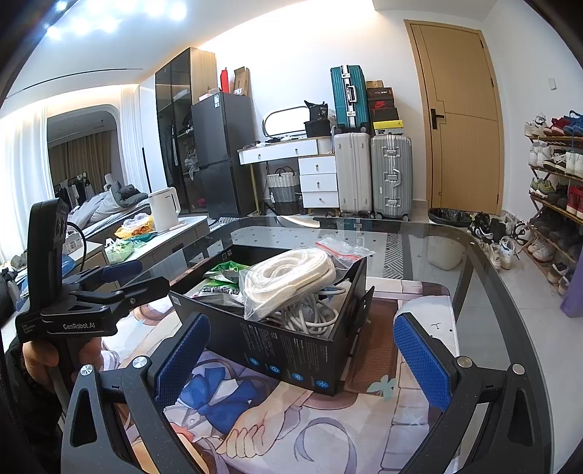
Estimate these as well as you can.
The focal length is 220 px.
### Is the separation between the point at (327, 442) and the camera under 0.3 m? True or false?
true

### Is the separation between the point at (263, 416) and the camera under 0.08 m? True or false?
false

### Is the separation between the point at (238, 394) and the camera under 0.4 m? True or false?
true

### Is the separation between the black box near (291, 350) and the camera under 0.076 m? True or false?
false

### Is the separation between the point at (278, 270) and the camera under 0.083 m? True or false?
false

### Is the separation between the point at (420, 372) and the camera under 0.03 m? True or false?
false

